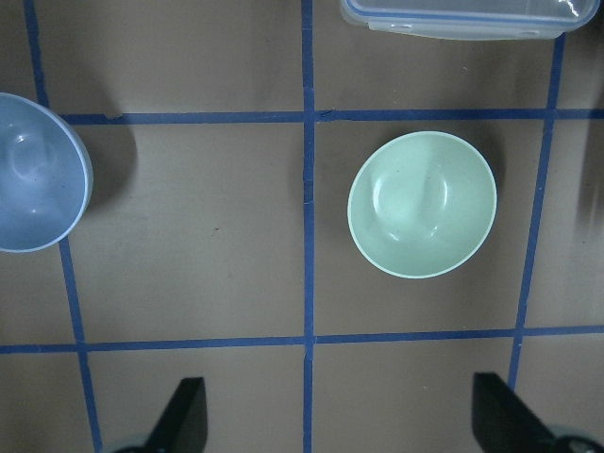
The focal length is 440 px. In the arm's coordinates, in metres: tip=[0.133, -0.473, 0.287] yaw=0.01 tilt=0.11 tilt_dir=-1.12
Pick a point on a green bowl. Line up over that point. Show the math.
Green bowl: pixel (422, 200)
Going straight down, the gripper lands at: (302, 223)
Offset right in the picture ~ 0.122 m
Offset up in the picture ~ 0.020 m
Picture right, in the arm's axes = (cos(yaw), sin(yaw)) = (cos(0.01), sin(0.01)) = (1.000, 0.010)
Picture up, in the arm's axes = (-sin(yaw), cos(yaw)) = (-0.010, 1.000)
Move = offset right * picture right + offset up * picture up = 0.122 * (1.000, 0.010) + 0.020 * (-0.010, 1.000) = (0.122, 0.021) m
Target = tip + move = (0.133, -0.473) + (0.122, 0.021) = (0.255, -0.452) m
Length of the move = sqrt(0.122**2 + 0.021**2) = 0.124 m
Lined up already (within 0.02 m)? 0.124 >= 0.02, so no
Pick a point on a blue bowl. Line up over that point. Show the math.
Blue bowl: pixel (44, 160)
Going straight down, the gripper lands at: (302, 223)
Offset right in the picture ~ -0.237 m
Offset up in the picture ~ 0.071 m
Picture right, in the arm's axes = (cos(yaw), sin(yaw)) = (cos(0.01), sin(0.01)) = (1.000, 0.010)
Picture up, in the arm's axes = (-sin(yaw), cos(yaw)) = (-0.010, 1.000)
Move = offset right * picture right + offset up * picture up = -0.237 * (1.000, 0.010) + 0.071 * (-0.010, 1.000) = (-0.238, 0.069) m
Target = tip + move = (0.133, -0.473) + (-0.238, 0.069) = (-0.105, -0.404) m
Length of the move = sqrt((-0.238)**2 + 0.069**2) = 0.248 m
Lined up already (within 0.02 m)? 0.248 >= 0.02, so no
